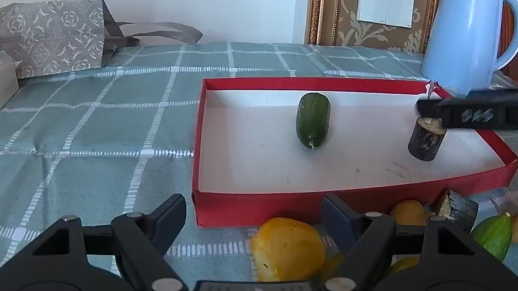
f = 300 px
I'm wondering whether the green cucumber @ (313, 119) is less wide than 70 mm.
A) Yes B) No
A
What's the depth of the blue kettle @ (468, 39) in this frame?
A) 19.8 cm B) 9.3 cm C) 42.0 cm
C
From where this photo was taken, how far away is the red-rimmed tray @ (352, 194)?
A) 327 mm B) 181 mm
B
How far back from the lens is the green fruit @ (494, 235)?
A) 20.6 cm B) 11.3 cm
B
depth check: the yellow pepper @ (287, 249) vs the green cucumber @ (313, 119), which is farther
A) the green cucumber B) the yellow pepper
A
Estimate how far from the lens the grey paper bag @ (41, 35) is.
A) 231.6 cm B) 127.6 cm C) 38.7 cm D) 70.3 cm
C
